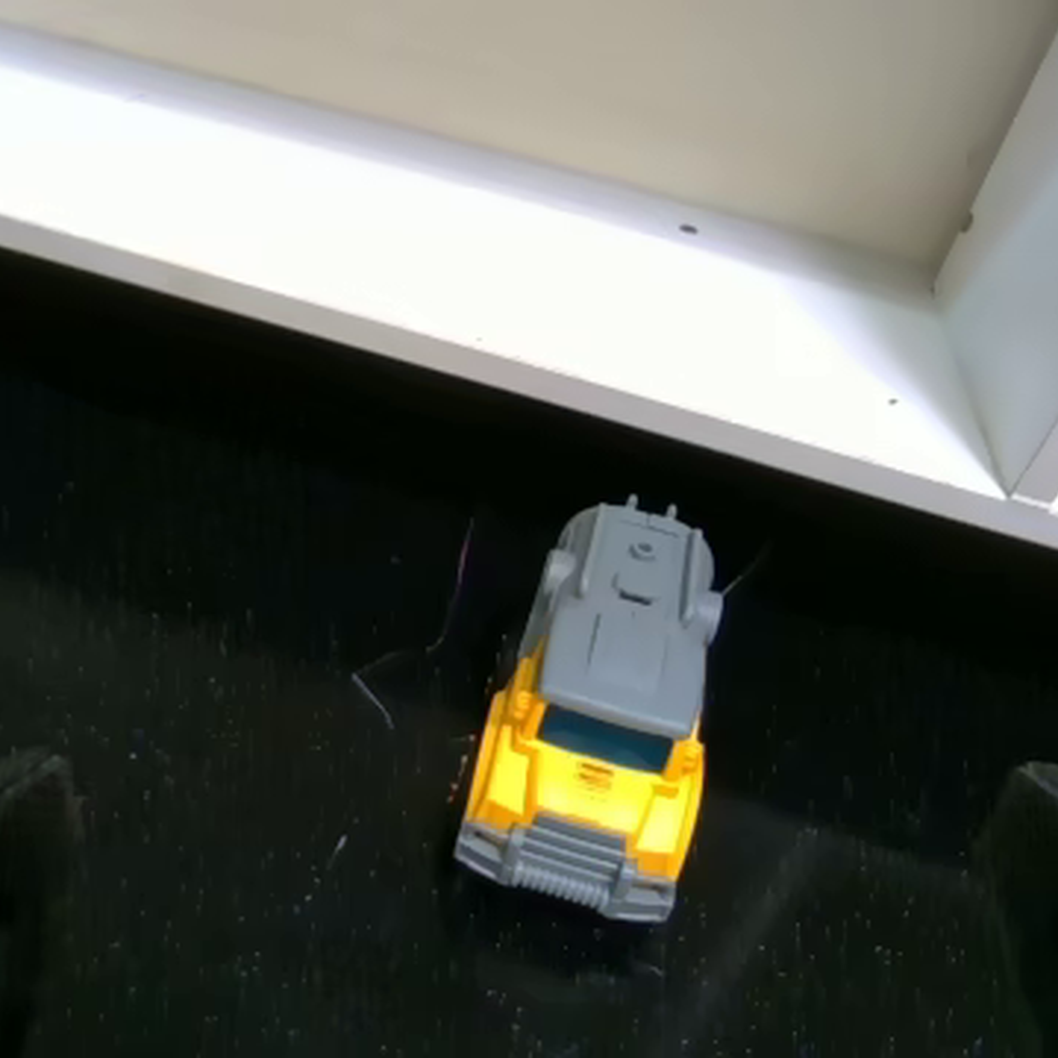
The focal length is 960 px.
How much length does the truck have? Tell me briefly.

I'd put the truck at 11.0 cm.

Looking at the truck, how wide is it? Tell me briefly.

It's about 5.1 cm across.

